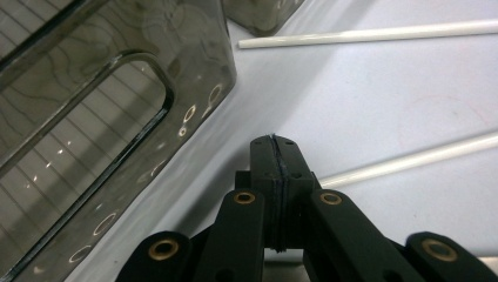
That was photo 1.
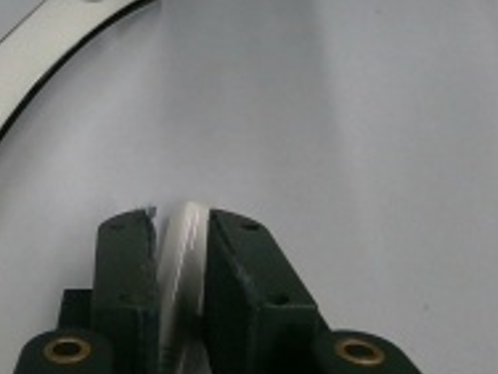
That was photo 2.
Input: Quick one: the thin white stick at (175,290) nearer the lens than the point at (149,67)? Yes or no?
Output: yes
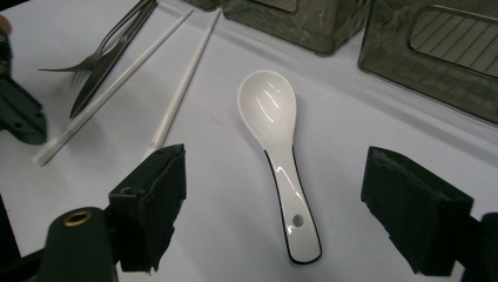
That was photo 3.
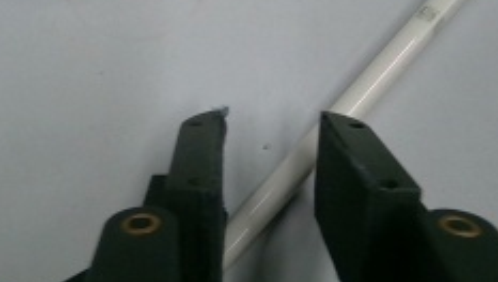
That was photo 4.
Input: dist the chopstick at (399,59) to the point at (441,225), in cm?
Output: 7.3 centimeters
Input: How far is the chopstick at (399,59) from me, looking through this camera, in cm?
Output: 13.0 centimeters
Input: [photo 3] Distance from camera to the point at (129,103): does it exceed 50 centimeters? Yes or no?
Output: no
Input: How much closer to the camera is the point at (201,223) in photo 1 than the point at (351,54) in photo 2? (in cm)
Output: 3.7 centimeters
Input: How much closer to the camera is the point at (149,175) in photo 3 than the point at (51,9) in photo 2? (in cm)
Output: 6.3 centimeters
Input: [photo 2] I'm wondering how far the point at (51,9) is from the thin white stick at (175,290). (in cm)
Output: 7.9 centimeters
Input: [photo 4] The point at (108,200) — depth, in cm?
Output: 11.0 centimeters
